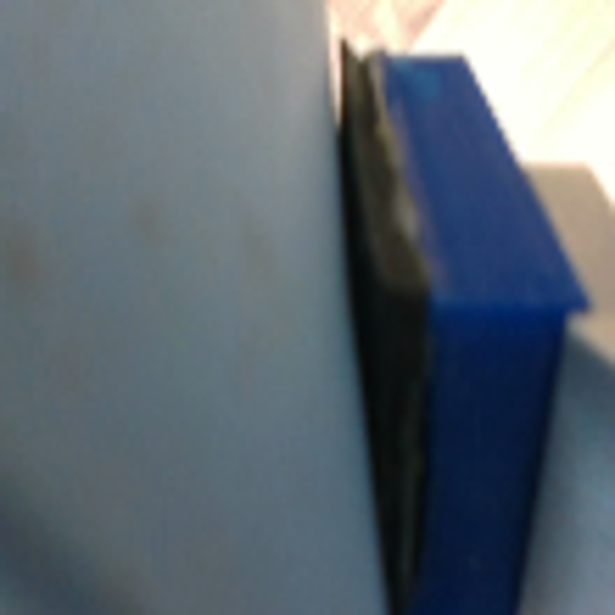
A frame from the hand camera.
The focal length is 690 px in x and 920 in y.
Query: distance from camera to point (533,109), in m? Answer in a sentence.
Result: The depth of point (533,109) is 0.308 m.
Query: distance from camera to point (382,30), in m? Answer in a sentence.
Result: The depth of point (382,30) is 0.353 m.
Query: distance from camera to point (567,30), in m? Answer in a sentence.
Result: The depth of point (567,30) is 0.300 m.
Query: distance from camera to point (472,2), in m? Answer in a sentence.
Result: The depth of point (472,2) is 0.303 m.
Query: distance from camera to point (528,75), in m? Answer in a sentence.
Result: The depth of point (528,75) is 0.304 m.
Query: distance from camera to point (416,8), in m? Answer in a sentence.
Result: The depth of point (416,8) is 0.340 m.
